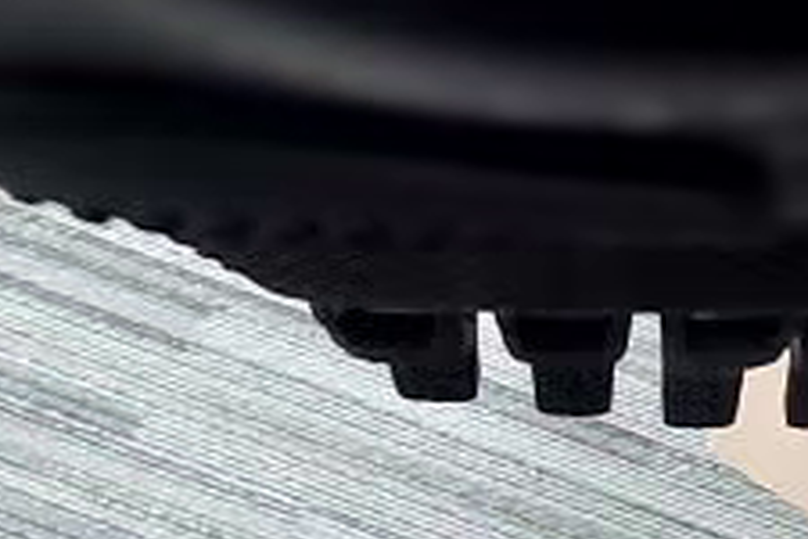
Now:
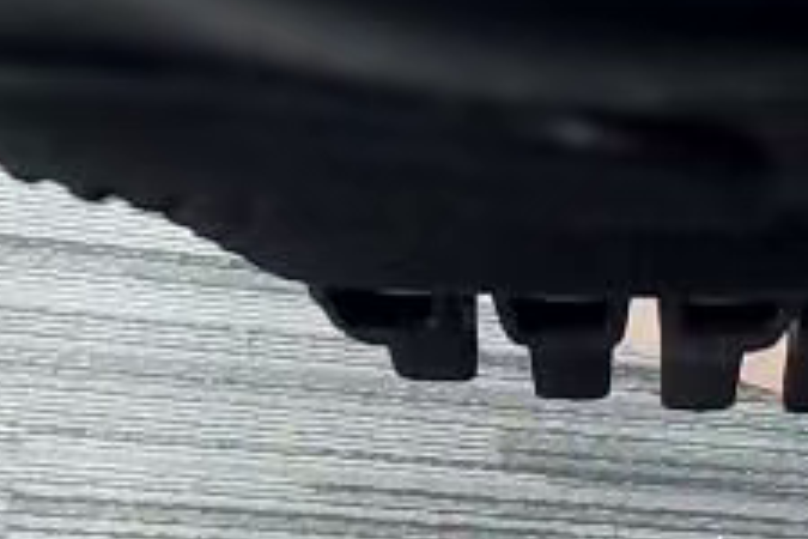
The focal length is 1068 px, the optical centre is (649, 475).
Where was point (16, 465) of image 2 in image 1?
[286, 537]
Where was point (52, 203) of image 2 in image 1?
hidden
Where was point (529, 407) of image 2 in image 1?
out of view
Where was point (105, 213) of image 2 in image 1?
hidden
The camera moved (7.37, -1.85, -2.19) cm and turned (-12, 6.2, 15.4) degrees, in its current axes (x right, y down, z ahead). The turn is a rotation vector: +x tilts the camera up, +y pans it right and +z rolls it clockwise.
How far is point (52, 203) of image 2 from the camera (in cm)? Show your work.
Match in image 1: hidden, so can't triangulate
Estimated depth ≈ 54.3 cm
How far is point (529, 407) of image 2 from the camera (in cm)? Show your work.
Match in image 1: out of view, so can't triangulate
Estimated depth ≈ 55.6 cm
